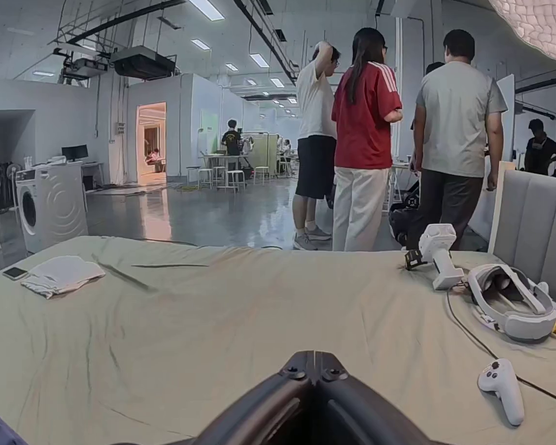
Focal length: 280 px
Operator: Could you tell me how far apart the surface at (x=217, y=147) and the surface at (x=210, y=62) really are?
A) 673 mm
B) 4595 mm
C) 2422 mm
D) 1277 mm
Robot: C
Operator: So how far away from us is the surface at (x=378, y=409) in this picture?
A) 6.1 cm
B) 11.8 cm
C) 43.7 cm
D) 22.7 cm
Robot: A
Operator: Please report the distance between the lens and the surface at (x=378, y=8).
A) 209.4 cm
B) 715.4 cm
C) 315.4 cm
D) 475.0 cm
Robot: D
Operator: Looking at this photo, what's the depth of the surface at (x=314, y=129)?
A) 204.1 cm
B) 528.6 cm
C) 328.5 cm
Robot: A
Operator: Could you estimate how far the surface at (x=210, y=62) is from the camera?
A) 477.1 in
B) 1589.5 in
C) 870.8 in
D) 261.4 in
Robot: D
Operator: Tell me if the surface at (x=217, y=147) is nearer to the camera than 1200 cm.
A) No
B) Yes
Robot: B
